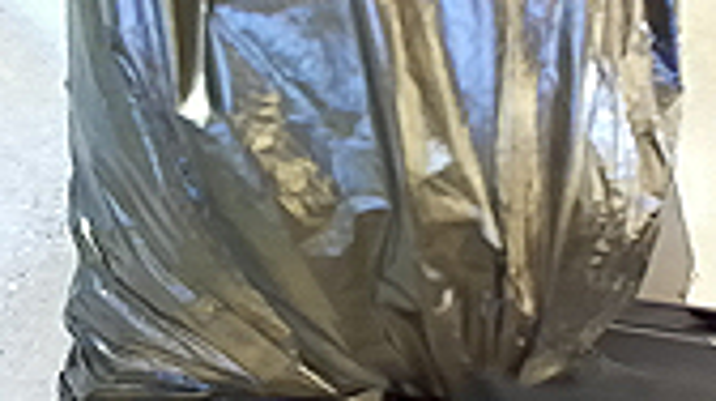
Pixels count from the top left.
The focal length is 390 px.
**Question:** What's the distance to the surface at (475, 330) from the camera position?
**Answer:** Around 12.8 centimeters

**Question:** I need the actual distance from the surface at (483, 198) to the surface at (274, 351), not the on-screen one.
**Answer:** Around 9.5 centimeters

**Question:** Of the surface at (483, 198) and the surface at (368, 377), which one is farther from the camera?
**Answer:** The surface at (368, 377)

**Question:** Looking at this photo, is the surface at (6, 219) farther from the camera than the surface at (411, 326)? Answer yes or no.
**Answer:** Yes

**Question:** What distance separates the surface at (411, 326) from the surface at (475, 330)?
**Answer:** Around 2.2 centimeters

